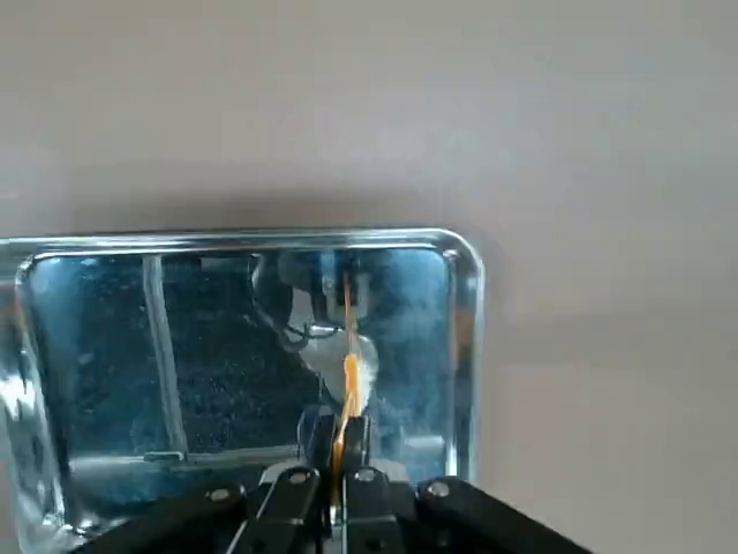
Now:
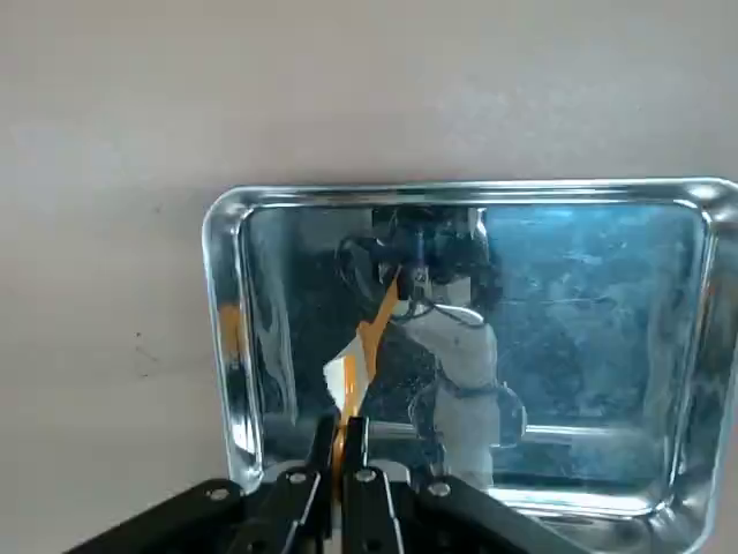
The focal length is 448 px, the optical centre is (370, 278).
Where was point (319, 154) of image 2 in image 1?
[102, 203]
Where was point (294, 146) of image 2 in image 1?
[75, 195]
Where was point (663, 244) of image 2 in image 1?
[418, 280]
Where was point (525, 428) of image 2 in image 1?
hidden
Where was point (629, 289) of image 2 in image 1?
[395, 320]
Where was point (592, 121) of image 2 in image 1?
[350, 176]
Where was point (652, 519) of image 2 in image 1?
hidden
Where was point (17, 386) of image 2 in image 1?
out of view
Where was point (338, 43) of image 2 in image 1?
[112, 98]
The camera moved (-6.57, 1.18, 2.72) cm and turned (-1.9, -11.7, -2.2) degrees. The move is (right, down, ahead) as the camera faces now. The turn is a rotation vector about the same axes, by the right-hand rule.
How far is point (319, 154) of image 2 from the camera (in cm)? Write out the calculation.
Match in image 1: (102, 203)
Lens distortion: small
With the camera's turn undone = (102, 203) rotated by (1.9, 11.7, 2.2) degrees = (216, 187)
Disparity in x = 216 - 319 = -103 px
Pixels from centre = 216 - 370 = -154 px
Depth = (focal length × move right - pixels from centre × move ahead) / disparity = (448 × (-6.57) - (-154) × 2.72) / (-103) = (-2943.36 - (-418.88)) / (-103) = -2524.48 / (-103) = 24.5 cm
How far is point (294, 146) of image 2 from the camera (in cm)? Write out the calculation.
Match in image 1: (75, 195)
Lens distortion: small
With the camera's turn undone = (75, 195) rotated by (1.9, 11.7, 2.2) degrees = (194, 180)
Disparity in x = 194 - 294 = -100 px
Pixels from centre = 194 - 370 = -176 px
Depth = (focal length × move right - pixels from centre × move ahead) / disparity = (448 × (-6.57) - (-176) × 2.72) / (-100) = (-2943.36 - (-478.72)) / (-100) = -2464.64 / (-100) = 24.6 cm
